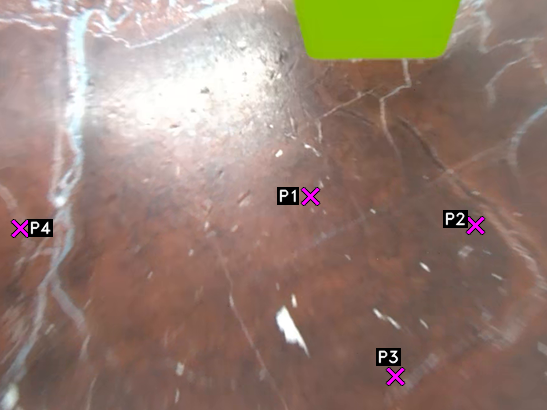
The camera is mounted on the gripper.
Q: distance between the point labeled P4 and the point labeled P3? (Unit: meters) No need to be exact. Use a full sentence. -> From the point labeled P4 to the point labeled P3 it is 0.12 meters.
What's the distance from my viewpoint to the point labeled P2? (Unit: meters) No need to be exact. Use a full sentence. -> In this image, the depth of the point labeled P2 is roughly 0.12 meters.
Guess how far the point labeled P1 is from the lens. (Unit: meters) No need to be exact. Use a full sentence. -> The estimated depth of the point labeled P1 from the camera is 0.13 meters.
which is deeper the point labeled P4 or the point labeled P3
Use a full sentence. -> Between the point labeled P4 and the point labeled P3, the more distant from the lens is the point labeled P4.
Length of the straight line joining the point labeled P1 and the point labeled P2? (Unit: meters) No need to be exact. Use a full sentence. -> The distance from the point labeled P1 to the point labeled P2 is 0.05 meters.
